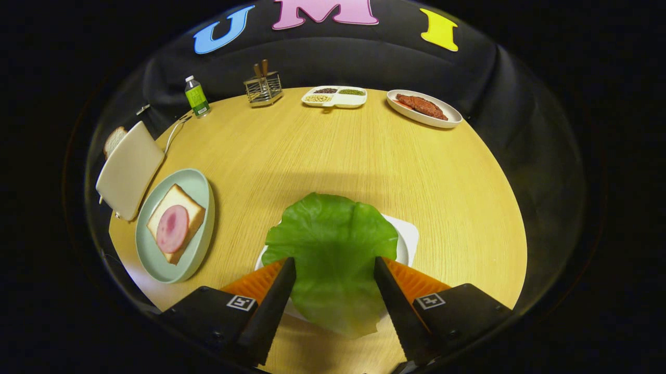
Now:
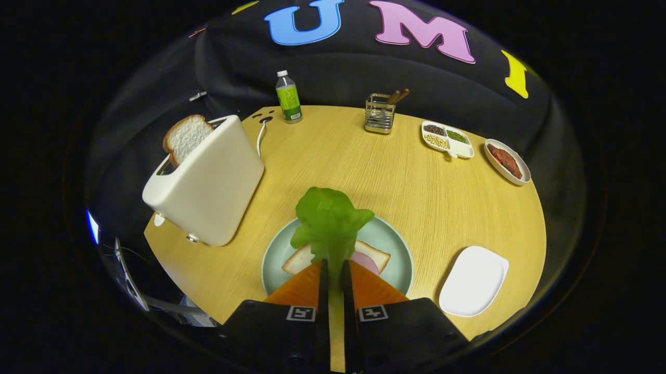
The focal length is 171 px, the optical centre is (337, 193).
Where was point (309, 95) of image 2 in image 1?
[222, 90]
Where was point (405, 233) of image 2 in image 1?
[231, 188]
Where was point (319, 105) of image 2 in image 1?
[232, 97]
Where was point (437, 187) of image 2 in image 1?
[294, 139]
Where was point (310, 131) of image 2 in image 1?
[209, 120]
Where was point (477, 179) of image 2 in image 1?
[365, 125]
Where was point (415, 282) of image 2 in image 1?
[227, 242]
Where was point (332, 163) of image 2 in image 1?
[207, 141]
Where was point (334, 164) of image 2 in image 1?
[208, 141]
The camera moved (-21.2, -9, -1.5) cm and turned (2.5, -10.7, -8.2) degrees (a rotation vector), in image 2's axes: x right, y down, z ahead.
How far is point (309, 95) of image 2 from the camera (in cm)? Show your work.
Match in image 1: (222, 90)
Lens distortion: too large to triangulate
Estimated depth ≈ 60.3 cm
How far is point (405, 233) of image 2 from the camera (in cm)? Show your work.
Match in image 1: (231, 188)
Lens distortion: too large to triangulate
Estimated depth ≈ 24.8 cm
